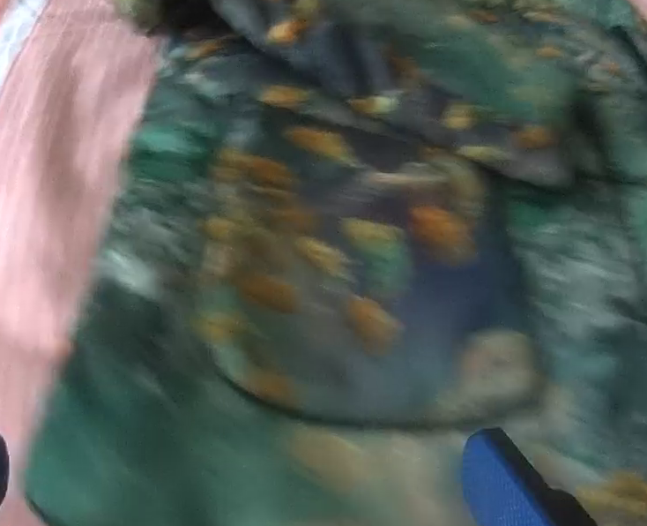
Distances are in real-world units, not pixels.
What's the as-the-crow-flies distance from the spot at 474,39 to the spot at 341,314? About 0.224 m, straight-line.
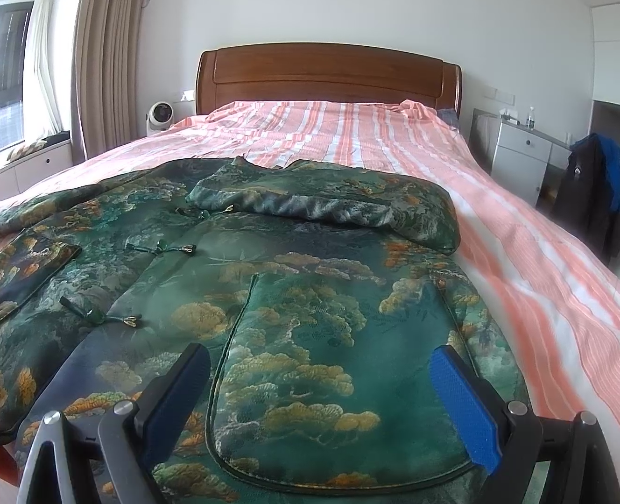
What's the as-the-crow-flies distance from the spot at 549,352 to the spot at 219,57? About 2.473 m, straight-line.
